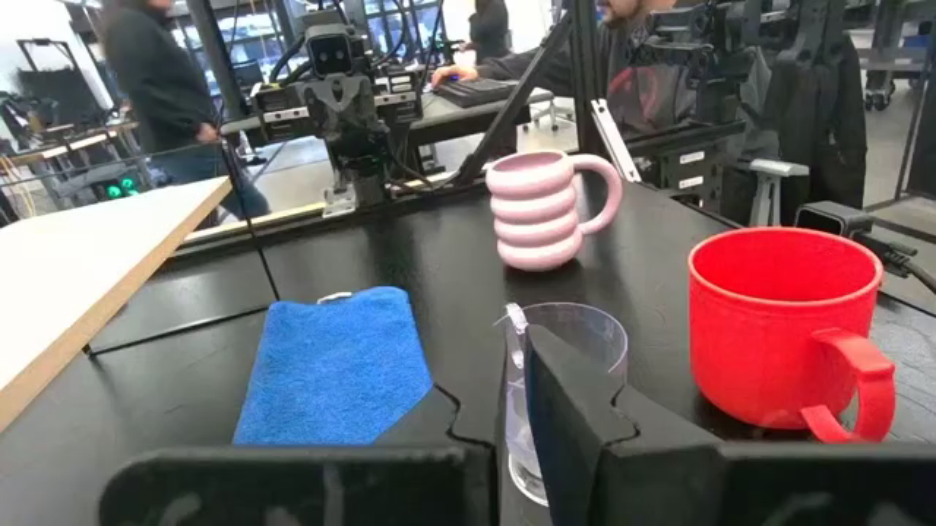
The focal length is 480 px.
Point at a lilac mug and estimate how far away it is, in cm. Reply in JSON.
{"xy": [537, 227], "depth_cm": 45.5}
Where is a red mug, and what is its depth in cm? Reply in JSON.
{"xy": [784, 282], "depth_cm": 28.4}
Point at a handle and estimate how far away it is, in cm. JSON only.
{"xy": [872, 367], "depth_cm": 18.8}
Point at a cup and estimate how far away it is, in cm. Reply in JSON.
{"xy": [582, 326], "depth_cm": 25.2}
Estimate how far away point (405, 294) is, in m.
0.48
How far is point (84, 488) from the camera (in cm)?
31.6
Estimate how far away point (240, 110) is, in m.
1.14
